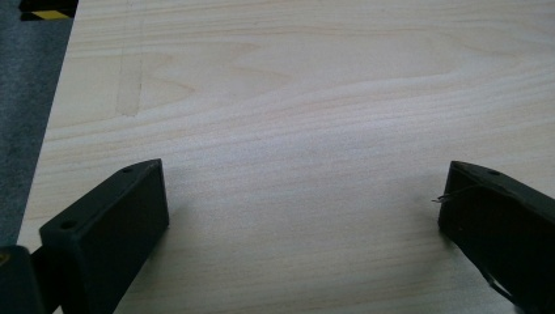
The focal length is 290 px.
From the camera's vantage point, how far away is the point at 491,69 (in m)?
0.13

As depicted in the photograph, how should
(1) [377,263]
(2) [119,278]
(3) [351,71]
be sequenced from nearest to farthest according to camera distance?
1. (2) [119,278]
2. (1) [377,263]
3. (3) [351,71]

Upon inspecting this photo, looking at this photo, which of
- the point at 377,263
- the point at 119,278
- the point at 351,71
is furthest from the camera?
the point at 351,71

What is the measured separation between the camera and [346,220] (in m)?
0.10

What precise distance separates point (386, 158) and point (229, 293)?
77mm

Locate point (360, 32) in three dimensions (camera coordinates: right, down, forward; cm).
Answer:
(4.2, -6.3, 14.2)

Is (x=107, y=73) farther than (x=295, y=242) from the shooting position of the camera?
Yes

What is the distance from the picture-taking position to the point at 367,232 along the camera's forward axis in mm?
102

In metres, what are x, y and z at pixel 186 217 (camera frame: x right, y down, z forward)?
(-0.033, 0.022, 0.104)

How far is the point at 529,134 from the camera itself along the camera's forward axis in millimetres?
117

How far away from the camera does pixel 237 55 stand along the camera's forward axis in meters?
0.14

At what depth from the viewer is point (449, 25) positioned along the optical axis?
0.471 feet

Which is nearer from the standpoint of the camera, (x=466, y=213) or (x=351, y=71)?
(x=466, y=213)

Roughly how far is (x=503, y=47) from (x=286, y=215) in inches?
5.29

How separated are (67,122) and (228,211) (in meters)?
0.08

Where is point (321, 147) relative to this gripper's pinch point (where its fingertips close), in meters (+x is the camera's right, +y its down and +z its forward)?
(0.008, -0.012, 0.002)

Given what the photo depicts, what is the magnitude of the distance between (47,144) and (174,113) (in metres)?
0.05

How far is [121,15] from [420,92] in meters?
0.15

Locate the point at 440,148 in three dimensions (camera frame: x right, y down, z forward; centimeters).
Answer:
(6.6, -0.4, 11.4)

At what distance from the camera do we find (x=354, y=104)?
12.4 cm

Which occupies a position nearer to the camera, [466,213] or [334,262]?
[466,213]

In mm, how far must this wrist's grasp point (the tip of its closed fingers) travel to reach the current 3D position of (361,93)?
47

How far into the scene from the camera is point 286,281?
3.75 inches

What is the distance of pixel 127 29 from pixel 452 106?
0.523ft

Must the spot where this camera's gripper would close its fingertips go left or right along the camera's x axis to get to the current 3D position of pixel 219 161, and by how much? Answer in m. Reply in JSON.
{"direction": "left", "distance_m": 0.033}

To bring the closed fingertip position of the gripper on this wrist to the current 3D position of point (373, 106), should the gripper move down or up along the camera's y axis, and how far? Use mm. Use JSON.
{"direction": "up", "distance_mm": 29}

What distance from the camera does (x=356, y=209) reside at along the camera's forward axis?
0.344 feet
